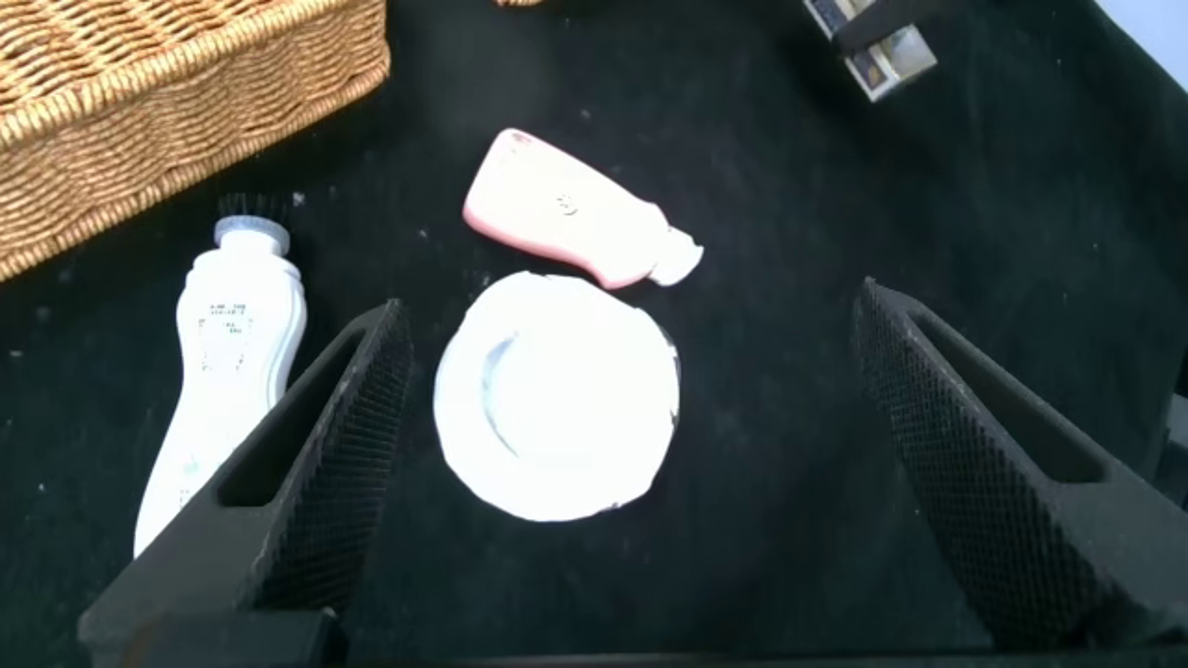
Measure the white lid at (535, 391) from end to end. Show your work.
True span ≈ 9.8 cm
Opposite edges: (446, 347), (664, 455)
Span in pixels = √((664 - 446)² + (455 - 347)²) = 243 px
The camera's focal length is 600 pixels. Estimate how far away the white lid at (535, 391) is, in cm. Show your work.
Distance = focal length × true span / span in pixels = 600 × 9.8 / 243 = 24.2 cm
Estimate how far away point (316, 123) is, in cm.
28.4
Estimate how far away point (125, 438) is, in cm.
21.7
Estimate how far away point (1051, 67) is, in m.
0.503
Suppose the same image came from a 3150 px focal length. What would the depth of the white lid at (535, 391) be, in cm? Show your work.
Distance = focal length × true span / span in pixels = 3150 × 9.8 / 243 = 127.0 cm
